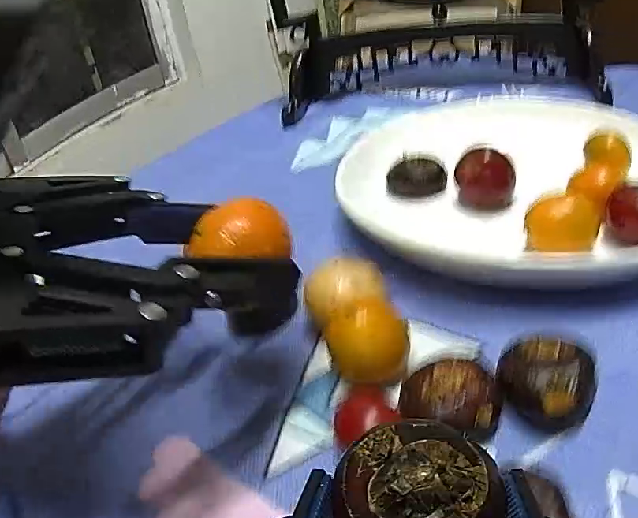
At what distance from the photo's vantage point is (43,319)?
0.11m

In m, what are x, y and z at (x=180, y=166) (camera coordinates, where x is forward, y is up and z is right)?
(0.547, 0.111, -0.163)

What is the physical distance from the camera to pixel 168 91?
4.560 feet

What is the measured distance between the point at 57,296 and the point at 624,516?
0.639ft

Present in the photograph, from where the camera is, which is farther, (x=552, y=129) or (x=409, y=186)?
(x=552, y=129)

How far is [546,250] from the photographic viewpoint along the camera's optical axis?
22.8 cm

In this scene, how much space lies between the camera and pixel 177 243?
21.3 cm

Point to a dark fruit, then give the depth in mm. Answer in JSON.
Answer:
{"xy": [419, 505], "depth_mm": 93}

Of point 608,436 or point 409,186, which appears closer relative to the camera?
point 608,436

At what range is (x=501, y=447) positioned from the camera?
0.542 ft

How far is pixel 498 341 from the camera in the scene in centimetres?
21.0

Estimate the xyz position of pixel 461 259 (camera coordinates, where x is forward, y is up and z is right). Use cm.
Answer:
(21.7, 0.0, 6.5)

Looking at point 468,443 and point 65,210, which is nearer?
point 468,443

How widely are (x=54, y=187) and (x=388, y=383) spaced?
0.17 m

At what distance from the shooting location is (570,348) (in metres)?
0.17

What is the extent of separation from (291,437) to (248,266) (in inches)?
3.09

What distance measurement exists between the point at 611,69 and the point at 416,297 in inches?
22.25

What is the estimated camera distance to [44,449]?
0.758 ft
